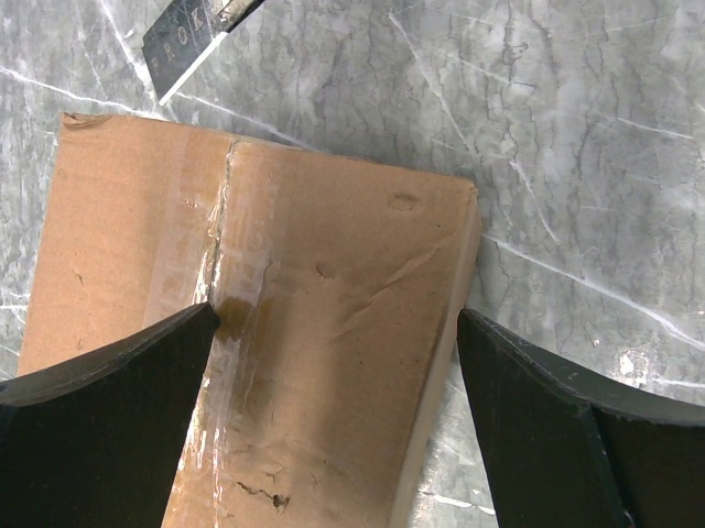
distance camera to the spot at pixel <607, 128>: 20.1 cm
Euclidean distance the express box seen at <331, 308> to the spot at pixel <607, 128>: 16.4 cm
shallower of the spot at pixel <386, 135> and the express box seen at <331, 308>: the express box seen at <331, 308>
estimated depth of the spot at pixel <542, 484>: 8.3 cm
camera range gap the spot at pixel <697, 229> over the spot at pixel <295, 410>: 5.5 cm
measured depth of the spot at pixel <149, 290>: 15.4 cm
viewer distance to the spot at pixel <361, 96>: 23.9 cm
